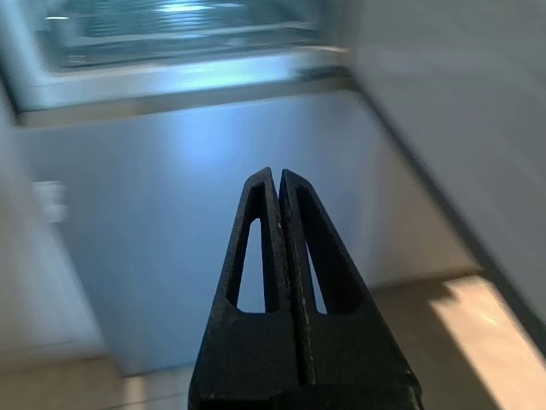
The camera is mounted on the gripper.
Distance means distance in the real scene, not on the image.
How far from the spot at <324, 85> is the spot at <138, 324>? About 27.1 in.
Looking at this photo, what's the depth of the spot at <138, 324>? About 40.0 in.
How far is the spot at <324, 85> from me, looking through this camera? About 29.9 in.
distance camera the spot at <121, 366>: About 43.9 in.
